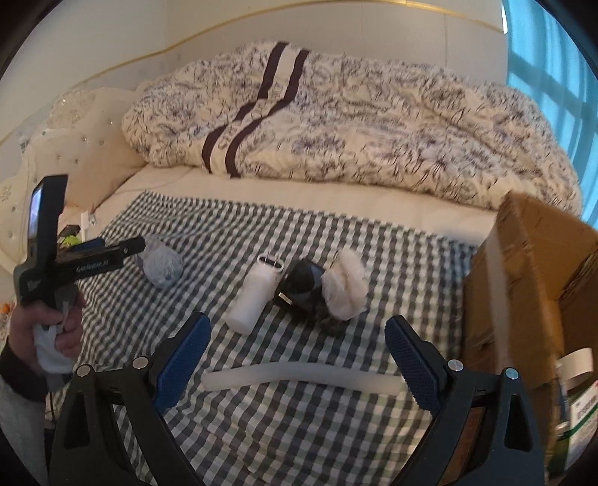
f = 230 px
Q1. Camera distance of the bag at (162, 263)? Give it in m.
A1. 0.305 metres, roughly.

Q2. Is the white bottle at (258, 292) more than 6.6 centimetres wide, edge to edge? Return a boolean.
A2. false

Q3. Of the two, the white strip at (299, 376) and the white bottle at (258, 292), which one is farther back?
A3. It would be the white bottle.

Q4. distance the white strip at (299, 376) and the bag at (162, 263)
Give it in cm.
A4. Estimated: 25.1 centimetres.

